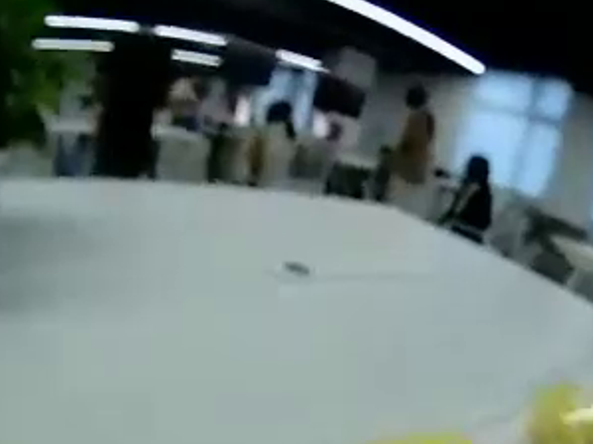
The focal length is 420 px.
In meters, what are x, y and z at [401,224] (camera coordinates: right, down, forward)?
(0.276, 0.005, 1.072)

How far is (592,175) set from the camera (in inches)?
141.84

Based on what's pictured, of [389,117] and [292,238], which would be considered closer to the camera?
[292,238]

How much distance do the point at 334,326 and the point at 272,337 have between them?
79 millimetres

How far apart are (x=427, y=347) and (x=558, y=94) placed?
4900mm

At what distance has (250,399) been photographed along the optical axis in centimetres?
27.9

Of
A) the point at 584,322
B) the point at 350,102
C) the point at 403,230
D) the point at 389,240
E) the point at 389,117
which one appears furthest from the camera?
the point at 389,117

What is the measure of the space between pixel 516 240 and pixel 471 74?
7.822ft

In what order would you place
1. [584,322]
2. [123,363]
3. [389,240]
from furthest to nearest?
1. [389,240]
2. [584,322]
3. [123,363]

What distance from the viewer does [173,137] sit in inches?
115.80

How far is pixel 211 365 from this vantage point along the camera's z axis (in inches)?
12.20

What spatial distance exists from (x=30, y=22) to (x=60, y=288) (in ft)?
1.00

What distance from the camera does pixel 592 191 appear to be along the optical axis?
358.5 centimetres

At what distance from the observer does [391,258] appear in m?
0.73

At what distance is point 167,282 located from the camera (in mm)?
440

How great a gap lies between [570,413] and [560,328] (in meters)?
0.37

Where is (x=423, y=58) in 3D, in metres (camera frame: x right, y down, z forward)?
(1.796, -2.477, 5.616)

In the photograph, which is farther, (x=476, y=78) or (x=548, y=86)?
(x=476, y=78)

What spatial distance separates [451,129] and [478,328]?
17.060 ft

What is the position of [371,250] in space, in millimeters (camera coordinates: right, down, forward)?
(137, 52, 750)

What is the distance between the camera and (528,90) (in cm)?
433.5

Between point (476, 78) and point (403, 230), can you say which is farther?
point (476, 78)

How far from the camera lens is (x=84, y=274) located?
0.41 meters
